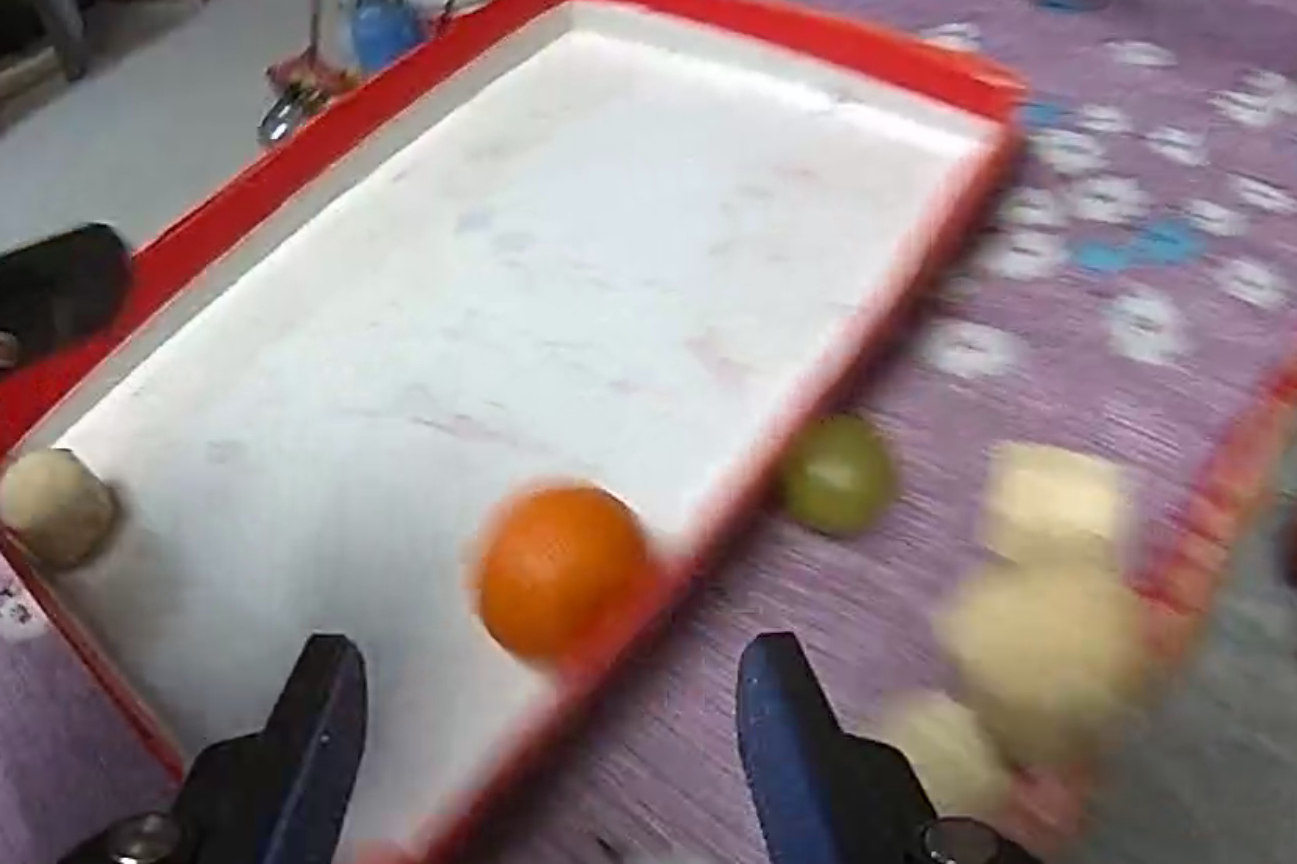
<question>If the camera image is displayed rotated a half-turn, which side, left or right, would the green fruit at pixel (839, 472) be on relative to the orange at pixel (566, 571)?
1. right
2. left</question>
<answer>2</answer>
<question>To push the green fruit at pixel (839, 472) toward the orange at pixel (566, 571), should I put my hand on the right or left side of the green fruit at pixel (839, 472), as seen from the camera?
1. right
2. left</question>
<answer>1</answer>
